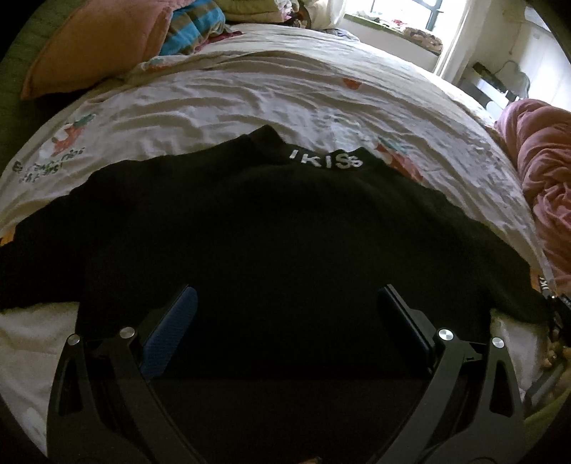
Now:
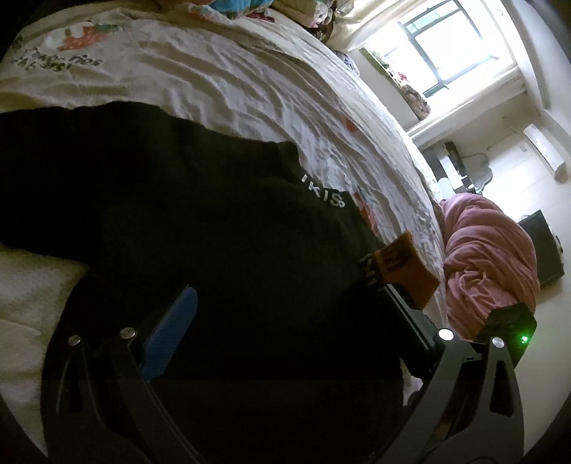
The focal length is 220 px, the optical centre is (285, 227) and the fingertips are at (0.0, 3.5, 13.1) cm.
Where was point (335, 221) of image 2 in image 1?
[355, 185]
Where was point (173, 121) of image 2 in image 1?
[142, 164]
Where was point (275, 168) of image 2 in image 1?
[252, 158]
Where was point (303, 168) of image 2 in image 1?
[294, 145]
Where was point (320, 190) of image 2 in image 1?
[319, 159]
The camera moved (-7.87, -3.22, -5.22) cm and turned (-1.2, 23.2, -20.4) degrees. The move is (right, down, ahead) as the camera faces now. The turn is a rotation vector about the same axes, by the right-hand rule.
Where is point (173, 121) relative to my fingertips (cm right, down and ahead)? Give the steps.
Same point in image 1: (142, 164)
Lens distortion: too large to triangulate
Estimated depth ≈ 18.2 cm
Right of the camera ≈ -11.2 cm
Down from the camera ≈ -10.6 cm
Offset = (right, down, depth) − fingertips = (-11.2, -10.6, 18.2) − (0.0, 3.5, 13.1) = (-11.2, -14.1, 5.1) cm
Between the fingers? no
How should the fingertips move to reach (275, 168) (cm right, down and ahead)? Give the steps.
Same point in image 1: (252, 158)
Lens distortion: small
With the camera's turn undone = (252, 158) rotated by (1.2, -23.2, 20.4) degrees = (184, 118)
Disparity in x = 184 − 275 = -91 px
Pixels from centre = 184 − 285 = -101 px
Depth = (focal length × move right − pixels from centre × move ahead) ÷ disparity = (220 × (-7.87) − (-101) × (-5.22)) ÷ (-91) = (-1731.4 − 527.22) ÷ (-91) = -2258.62 ÷ (-91) = 24.8 cm
Right of the camera ≈ -1.1 cm
Down from the camera ≈ -6.8 cm
Offset = (right, down, depth) − fingertips = (-1.1, -6.8, 24.8) − (0.0, 3.5, 13.1) = (-1.1, -10.3, 11.7) cm
Between the fingers? no
